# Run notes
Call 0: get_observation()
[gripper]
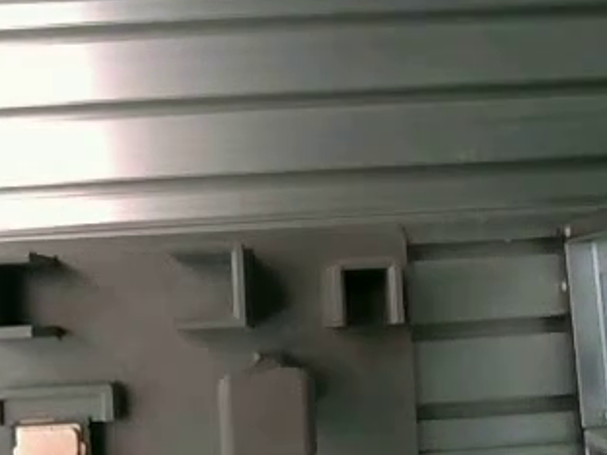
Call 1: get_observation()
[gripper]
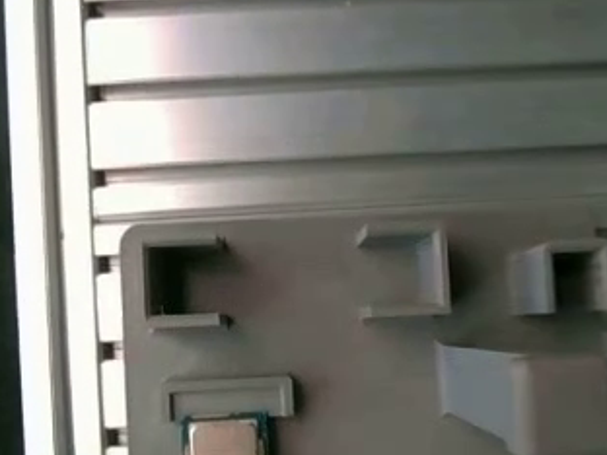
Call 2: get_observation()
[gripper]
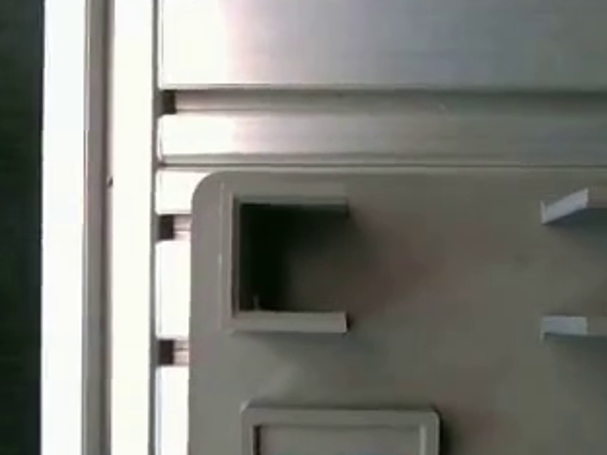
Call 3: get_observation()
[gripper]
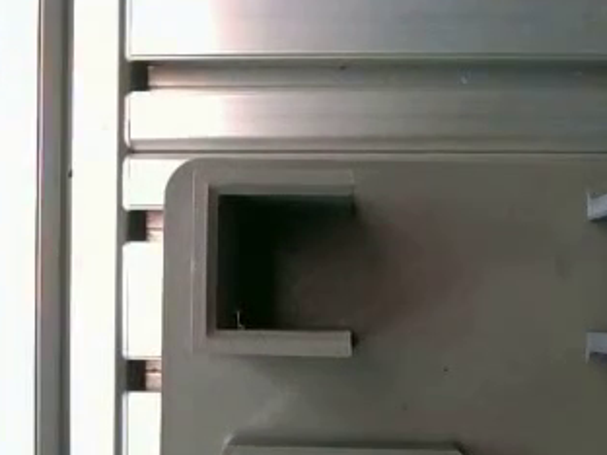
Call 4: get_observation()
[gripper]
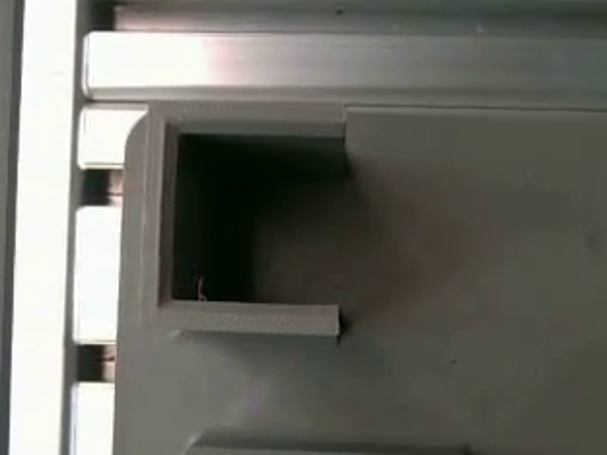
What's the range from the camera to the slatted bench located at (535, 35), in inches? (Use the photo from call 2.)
9.9
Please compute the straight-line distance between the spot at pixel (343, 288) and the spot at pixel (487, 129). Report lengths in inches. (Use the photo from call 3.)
2.3
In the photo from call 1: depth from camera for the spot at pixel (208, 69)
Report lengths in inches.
14.6
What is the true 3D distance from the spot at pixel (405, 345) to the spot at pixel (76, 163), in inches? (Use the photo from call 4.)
3.4
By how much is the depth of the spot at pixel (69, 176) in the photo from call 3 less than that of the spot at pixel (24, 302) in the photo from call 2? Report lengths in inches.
35.1
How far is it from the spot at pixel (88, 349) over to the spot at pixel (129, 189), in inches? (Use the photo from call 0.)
3.2
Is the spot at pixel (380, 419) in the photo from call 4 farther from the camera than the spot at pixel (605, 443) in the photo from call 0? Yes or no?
No
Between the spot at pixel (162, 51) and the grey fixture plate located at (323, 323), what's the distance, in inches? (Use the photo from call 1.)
5.8
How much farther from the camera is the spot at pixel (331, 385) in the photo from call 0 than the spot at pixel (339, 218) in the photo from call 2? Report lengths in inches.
5.2
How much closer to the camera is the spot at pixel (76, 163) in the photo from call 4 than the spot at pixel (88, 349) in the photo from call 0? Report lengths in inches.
7.5
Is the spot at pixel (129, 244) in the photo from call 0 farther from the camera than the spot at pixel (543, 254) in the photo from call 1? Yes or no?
Yes
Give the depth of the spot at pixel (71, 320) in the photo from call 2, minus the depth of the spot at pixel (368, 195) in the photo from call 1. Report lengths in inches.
-4.7
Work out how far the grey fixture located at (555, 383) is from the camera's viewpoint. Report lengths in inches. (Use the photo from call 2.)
9.2
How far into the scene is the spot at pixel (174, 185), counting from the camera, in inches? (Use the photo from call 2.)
9.8
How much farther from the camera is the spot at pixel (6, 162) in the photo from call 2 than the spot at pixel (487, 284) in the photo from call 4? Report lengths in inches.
37.9
